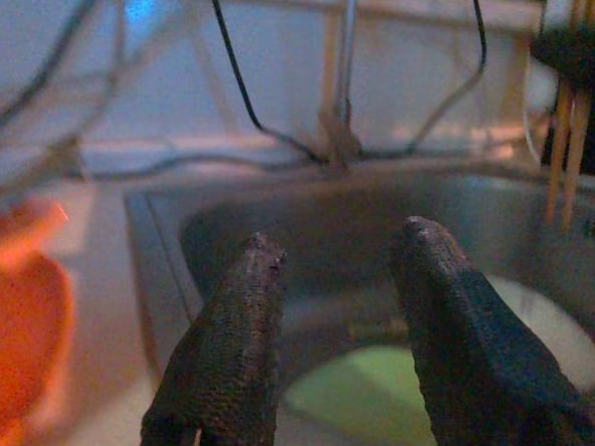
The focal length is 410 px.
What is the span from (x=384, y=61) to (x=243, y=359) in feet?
1.895

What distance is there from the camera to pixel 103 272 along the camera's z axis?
27.0 centimetres

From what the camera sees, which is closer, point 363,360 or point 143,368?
point 143,368

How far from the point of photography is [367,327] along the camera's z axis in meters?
0.500

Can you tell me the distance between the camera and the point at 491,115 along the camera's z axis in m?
0.700

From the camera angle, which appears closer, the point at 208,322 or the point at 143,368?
the point at 208,322

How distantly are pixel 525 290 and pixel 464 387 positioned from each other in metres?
0.531

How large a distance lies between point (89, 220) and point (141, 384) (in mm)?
219

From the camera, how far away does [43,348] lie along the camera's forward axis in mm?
192

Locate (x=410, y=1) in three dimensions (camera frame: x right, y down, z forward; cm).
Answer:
(14.7, -28.8, 52.5)

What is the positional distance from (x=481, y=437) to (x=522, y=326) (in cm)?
1.8

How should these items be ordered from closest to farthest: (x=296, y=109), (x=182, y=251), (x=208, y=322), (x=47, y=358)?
1. (x=208, y=322)
2. (x=47, y=358)
3. (x=182, y=251)
4. (x=296, y=109)

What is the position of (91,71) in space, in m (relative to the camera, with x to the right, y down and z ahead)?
(-0.209, -0.154, 0.420)

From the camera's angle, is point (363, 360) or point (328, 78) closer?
point (363, 360)

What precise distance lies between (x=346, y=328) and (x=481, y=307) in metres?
0.447

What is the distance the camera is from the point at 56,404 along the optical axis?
16.7 cm

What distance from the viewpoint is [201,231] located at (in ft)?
1.297

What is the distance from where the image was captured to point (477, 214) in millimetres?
554

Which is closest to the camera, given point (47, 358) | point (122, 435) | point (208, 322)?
point (208, 322)

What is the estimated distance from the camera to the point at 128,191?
0.418m

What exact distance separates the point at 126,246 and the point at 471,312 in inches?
11.39

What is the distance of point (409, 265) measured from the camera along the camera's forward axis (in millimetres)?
89

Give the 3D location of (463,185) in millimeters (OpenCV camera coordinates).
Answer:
(228, -51, 551)
